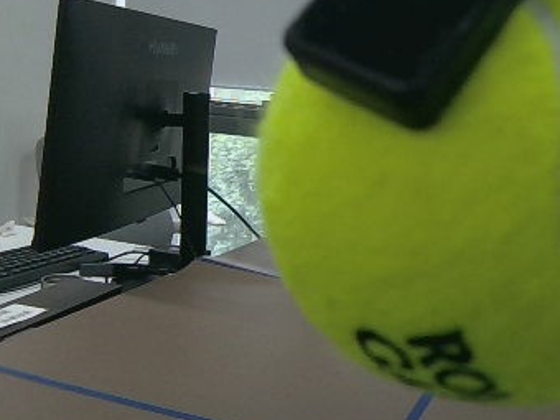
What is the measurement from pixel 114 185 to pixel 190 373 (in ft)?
1.534

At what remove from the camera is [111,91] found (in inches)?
42.06

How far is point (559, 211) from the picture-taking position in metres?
0.097

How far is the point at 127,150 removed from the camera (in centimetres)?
114.1

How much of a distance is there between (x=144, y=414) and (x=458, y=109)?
582 mm

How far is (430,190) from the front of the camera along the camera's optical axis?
0.325 feet

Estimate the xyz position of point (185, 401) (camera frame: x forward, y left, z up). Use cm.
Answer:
(66.2, 7.7, -15.7)

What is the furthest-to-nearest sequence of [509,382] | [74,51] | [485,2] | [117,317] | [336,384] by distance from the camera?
1. [74,51]
2. [117,317]
3. [336,384]
4. [509,382]
5. [485,2]

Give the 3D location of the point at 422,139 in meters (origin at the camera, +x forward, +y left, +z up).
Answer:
(0.098, -0.018, 0.009)

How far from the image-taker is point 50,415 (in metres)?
0.630

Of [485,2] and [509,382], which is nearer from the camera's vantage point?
[485,2]

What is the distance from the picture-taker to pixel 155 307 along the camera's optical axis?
897 millimetres

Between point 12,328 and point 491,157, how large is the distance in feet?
2.953

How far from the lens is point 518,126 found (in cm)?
9.4

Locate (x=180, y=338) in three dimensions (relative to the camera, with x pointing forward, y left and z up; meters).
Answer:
(0.801, 0.099, -0.129)

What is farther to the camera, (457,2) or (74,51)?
(74,51)

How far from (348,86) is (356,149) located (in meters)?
0.010

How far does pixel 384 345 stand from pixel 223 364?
63.7 cm

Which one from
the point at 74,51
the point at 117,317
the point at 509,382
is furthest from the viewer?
the point at 74,51

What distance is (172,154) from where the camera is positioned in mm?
1289

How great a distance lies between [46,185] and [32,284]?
1.343 feet

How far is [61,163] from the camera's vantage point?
98.7 centimetres

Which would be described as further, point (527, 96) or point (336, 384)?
point (336, 384)
